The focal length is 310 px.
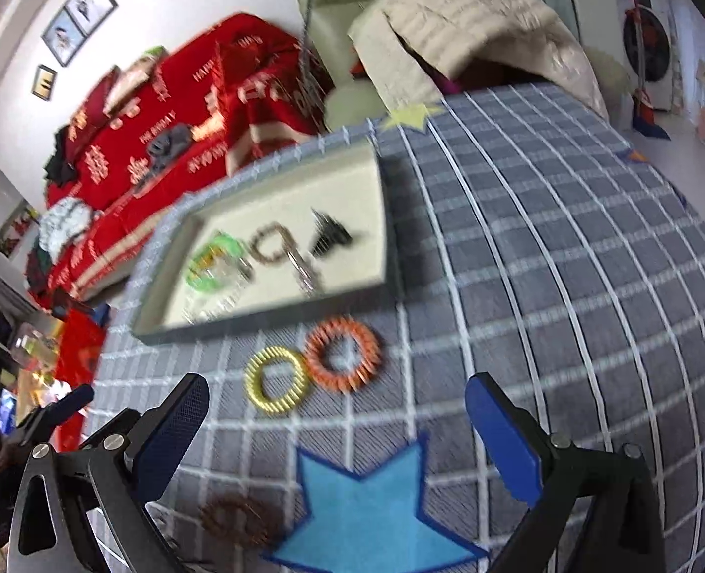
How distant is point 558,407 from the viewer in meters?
0.14

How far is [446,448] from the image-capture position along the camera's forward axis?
15.3cm

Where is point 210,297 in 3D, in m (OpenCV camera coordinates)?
(-0.155, 0.011, 0.309)

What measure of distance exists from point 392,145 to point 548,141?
197 mm

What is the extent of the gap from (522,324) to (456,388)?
60 millimetres

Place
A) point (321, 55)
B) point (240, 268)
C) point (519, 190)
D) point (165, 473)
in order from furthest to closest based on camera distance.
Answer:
point (321, 55), point (240, 268), point (519, 190), point (165, 473)

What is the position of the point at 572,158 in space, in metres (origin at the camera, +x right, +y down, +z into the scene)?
(0.235, -0.135, 0.241)

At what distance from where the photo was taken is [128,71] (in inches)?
43.22

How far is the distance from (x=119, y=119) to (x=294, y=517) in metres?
2.16

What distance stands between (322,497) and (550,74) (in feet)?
2.67

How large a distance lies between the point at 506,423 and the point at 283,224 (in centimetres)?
30.7

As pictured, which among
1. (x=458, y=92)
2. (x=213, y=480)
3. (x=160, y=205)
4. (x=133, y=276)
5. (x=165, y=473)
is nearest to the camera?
(x=165, y=473)

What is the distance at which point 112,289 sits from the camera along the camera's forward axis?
165.3 centimetres

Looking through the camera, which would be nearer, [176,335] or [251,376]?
[251,376]

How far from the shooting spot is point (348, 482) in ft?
0.52

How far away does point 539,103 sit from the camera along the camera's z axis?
32.0cm

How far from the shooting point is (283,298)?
0.27 meters

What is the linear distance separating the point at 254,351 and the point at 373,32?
78.3cm

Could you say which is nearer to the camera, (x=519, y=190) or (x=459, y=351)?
(x=459, y=351)

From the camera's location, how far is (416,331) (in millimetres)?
205

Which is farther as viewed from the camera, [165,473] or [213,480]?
[213,480]

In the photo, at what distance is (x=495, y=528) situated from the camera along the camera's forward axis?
0.11m

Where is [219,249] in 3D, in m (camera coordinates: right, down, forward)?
(-0.159, -0.045, 0.341)
